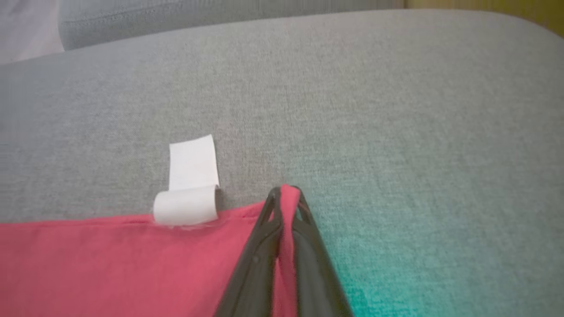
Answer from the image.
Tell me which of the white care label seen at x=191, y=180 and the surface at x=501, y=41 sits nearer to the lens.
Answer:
The white care label seen at x=191, y=180
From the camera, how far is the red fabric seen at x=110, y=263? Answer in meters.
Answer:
Roughly 0.096 meters
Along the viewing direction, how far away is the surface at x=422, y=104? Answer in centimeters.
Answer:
Roughly 13.4 centimeters
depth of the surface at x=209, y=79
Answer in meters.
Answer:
Roughly 0.150 meters
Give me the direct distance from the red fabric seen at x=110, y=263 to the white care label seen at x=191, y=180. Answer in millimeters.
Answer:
Roughly 52 millimeters
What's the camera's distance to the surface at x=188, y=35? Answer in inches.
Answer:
Roughly 7.2 inches
